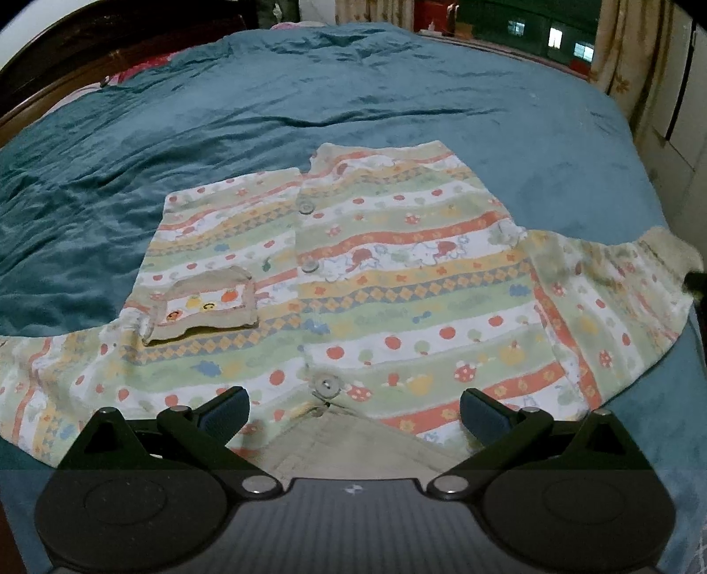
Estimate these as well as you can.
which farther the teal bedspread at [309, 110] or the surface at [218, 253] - The teal bedspread at [309, 110]
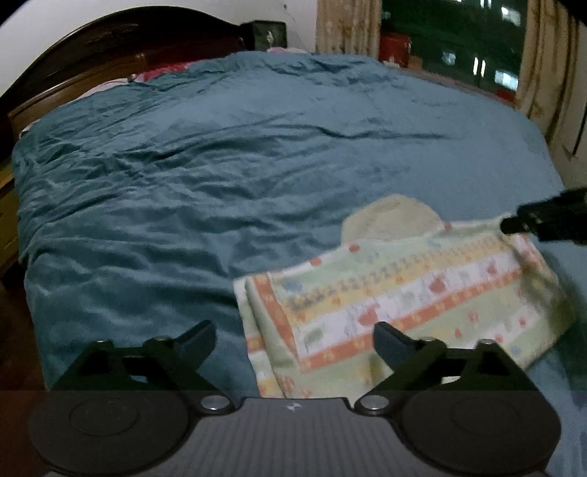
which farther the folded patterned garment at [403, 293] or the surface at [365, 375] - The folded patterned garment at [403, 293]
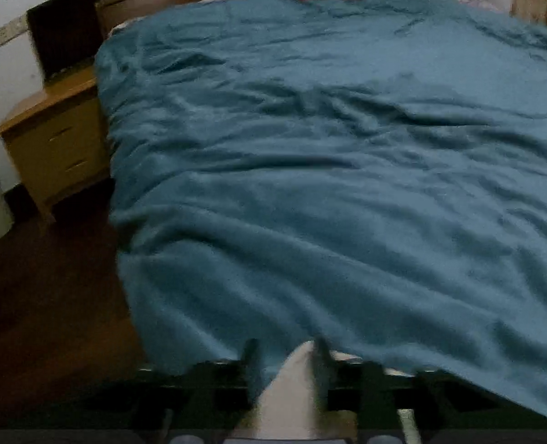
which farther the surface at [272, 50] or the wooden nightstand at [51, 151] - The wooden nightstand at [51, 151]
